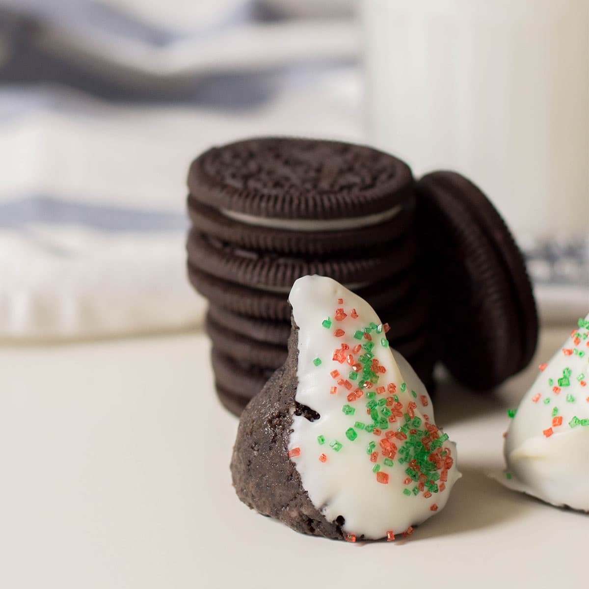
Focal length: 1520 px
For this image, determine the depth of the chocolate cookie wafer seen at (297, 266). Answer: 29.6 cm
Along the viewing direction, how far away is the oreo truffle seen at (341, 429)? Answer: 26.5 cm
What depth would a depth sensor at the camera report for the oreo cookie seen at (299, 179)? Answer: 30.6 cm
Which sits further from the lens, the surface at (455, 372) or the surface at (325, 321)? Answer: the surface at (455, 372)
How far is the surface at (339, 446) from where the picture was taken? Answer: 26.4 cm
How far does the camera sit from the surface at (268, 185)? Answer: 30.1 cm
